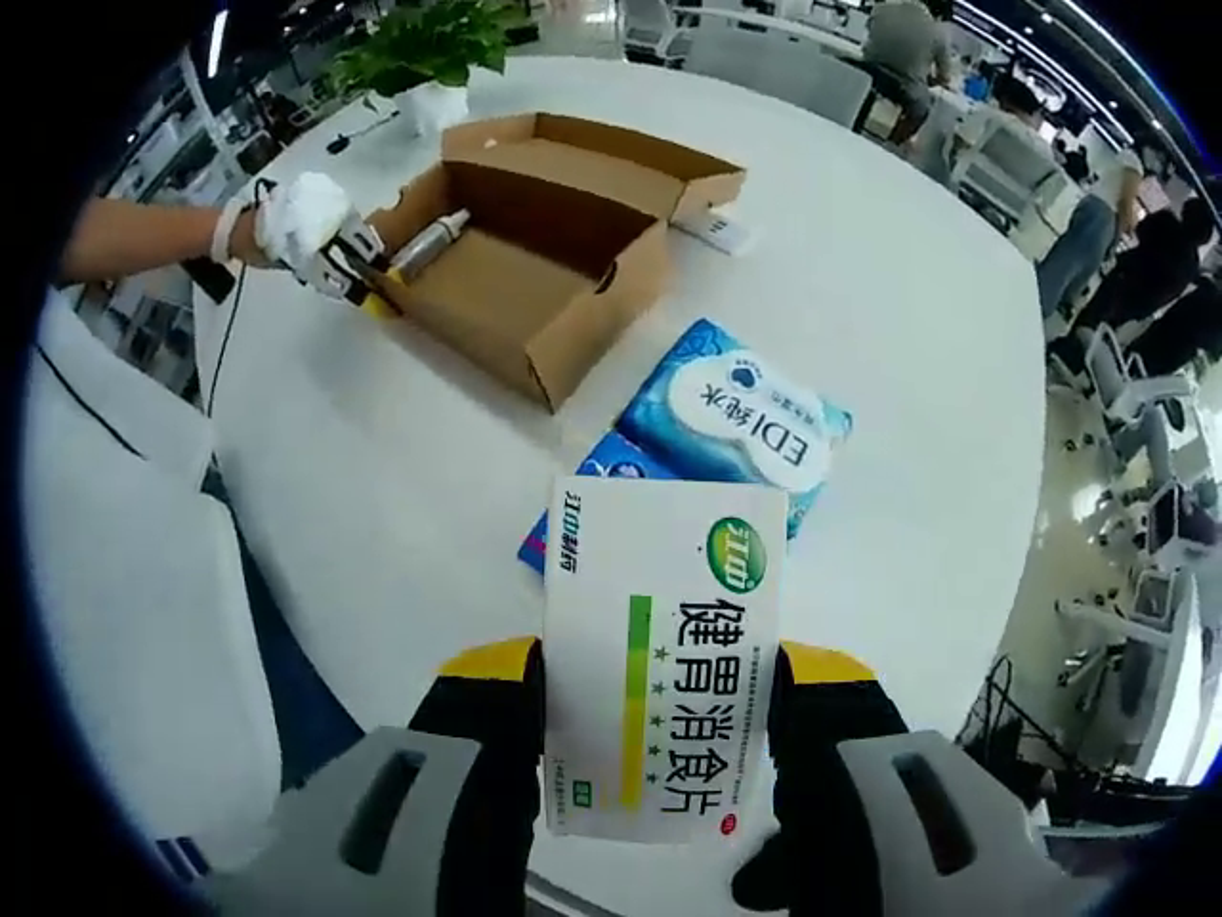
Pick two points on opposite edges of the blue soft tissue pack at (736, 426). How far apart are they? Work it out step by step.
Physical size ≈ 13.1 cm
Opposite edges: (653, 371), (822, 483)
Size in pixels = √((822 − 653)² + (483 − 371)²) = 203 px
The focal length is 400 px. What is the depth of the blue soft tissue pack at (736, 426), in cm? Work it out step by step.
Distance = focal length × physical size / size in pixels = 400 × 13.1 / 203 = 25.8 cm
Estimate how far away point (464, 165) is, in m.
0.31
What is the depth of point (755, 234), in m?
0.39
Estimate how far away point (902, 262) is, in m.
0.39
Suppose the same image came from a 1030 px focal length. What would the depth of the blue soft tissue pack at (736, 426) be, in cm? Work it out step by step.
Distance = focal length × physical size / size in pixels = 1030 × 13.1 / 203 = 66.5 cm
